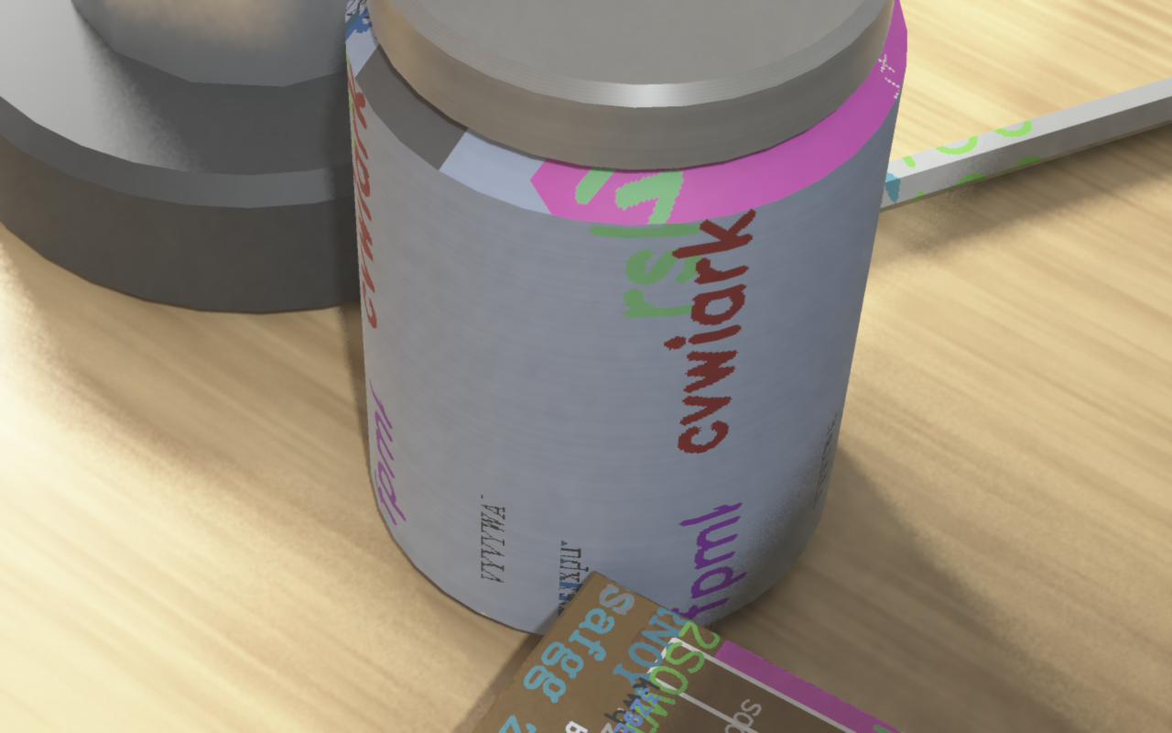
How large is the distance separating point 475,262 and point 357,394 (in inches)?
4.17

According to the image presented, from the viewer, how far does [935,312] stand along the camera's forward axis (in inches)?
17.34

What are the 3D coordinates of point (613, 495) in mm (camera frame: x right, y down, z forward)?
(4, 19, 353)

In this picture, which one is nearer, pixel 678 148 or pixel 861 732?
pixel 678 148

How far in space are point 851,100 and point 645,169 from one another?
32 mm

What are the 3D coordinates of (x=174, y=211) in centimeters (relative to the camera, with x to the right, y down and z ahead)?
(-7.2, -2.7, 41.1)

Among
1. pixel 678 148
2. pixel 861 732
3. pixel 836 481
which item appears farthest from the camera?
pixel 836 481

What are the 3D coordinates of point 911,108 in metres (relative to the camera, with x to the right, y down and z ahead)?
(0.066, -0.052, 0.476)

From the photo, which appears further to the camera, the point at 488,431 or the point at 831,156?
the point at 488,431

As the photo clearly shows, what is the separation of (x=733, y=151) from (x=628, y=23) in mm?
21

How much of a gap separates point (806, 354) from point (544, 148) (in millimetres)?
61

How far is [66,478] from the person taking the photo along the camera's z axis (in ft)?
1.340

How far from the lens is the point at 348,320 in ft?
1.425

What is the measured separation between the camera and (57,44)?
0.429 meters

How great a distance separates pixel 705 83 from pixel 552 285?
0.038m

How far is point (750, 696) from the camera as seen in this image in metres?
0.350

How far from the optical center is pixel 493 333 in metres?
0.331

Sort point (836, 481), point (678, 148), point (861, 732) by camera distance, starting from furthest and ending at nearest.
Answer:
point (836, 481)
point (861, 732)
point (678, 148)

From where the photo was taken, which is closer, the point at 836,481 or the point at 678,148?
the point at 678,148

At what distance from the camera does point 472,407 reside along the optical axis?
34.7 cm

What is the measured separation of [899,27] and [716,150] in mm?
45

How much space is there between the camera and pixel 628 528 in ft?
1.179

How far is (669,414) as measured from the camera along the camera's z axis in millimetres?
339
